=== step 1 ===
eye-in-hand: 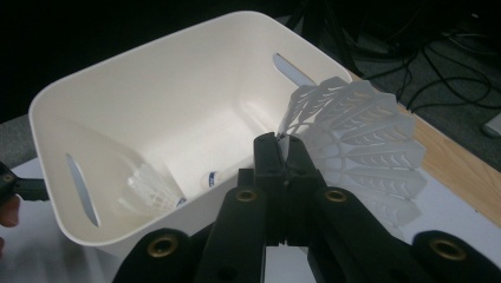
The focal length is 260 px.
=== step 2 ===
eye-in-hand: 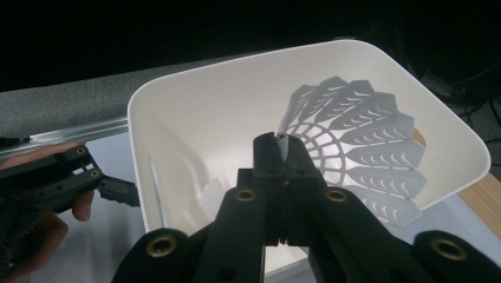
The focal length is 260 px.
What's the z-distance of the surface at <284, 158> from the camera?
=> In this image, the depth of the surface at <284, 158> is roughly 94 mm.
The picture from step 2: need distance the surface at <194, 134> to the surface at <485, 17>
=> The surface at <194, 134> and the surface at <485, 17> are 1417 mm apart.
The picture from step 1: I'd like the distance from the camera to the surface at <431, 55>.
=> The z-distance from the camera to the surface at <431, 55> is 1481 mm.
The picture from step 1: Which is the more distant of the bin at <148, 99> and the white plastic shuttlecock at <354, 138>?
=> As for the bin at <148, 99> and the white plastic shuttlecock at <354, 138>, the farther away is the bin.
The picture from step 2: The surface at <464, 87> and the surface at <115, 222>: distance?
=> The straight-line distance between the surface at <464, 87> and the surface at <115, 222> is 1679 mm.
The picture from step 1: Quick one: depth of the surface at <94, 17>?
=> The surface at <94, 17> has a depth from the camera of 1010 mm.
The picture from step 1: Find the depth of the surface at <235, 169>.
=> The depth of the surface at <235, 169> is 347 mm.
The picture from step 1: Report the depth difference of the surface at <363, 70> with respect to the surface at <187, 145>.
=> Depth-wise, the surface at <363, 70> exceeds the surface at <187, 145> by 1059 mm.
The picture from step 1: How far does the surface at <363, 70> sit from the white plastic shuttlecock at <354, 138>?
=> The distance separating the white plastic shuttlecock at <354, 138> and the surface at <363, 70> is roughly 1449 mm.
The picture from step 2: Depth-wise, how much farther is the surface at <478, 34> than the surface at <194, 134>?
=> The depth offset of the surface at <478, 34> relative to the surface at <194, 134> is 826 mm.
